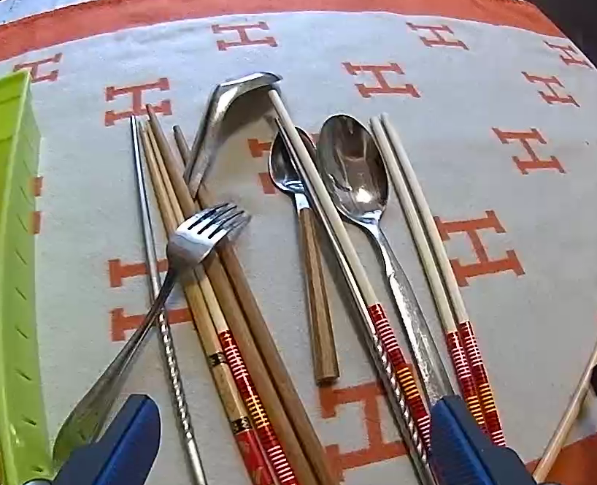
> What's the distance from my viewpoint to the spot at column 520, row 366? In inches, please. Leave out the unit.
8.1
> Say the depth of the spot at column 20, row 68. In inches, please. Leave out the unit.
12.2
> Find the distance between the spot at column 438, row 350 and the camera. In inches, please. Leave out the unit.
8.1
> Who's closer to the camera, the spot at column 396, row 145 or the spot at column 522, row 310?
spot at column 522, row 310
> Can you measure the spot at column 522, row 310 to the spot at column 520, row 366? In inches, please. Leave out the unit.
1.3
